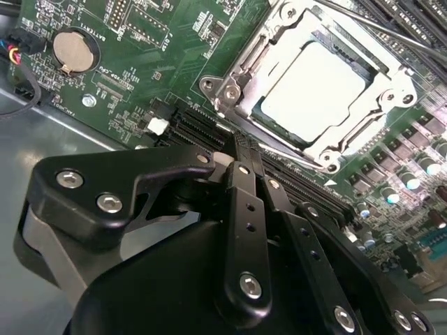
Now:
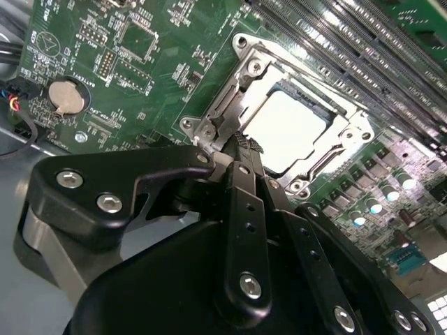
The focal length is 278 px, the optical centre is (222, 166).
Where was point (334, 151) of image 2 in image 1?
[371, 117]
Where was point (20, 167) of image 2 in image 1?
[22, 130]
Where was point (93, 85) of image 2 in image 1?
[103, 39]
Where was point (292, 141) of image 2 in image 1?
[326, 103]
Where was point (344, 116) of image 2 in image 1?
[386, 74]
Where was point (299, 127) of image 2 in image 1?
[335, 87]
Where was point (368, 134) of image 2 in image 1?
[410, 96]
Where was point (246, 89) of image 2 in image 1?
[277, 41]
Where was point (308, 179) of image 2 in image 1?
[339, 150]
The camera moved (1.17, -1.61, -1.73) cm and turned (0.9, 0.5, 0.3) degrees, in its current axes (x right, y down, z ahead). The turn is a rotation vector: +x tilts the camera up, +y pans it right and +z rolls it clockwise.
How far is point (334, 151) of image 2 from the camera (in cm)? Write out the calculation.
Match in image 1: (371, 117)
Lens distortion: small
With the camera's turn undone = (371, 117) rotated by (-0.9, -0.5, -0.3) degrees = (367, 121)
Disparity in x = 367 - 334 = 33 px
Pixels from centre = 367 - 222 = 145 px
Depth = (focal length * move right - pixels from centre * move ahead) / disparity = (278 * 1.17 - 145 * (-1.73)) / 33 = (325.26 - (-250.85)) / 33 = 576.11 / 33 = 17.5 cm
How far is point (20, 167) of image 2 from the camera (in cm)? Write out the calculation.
Match in image 1: (22, 130)
Lens distortion: small
With the camera's turn undone = (22, 130) rotated by (-0.9, -0.5, -0.3) degrees = (19, 135)
Disparity in y = 135 - 167 = -32 px
Pixels from centre = 135 - 166 = -31 px
Depth = (focal length * move down - pixels from centre * move ahead) / disparity = (278 * (-1.61) - (-31) * (-1.73)) / (-32) = (-447.58 - 53.63) / (-32) = -501.21 / (-32) = 15.7 cm
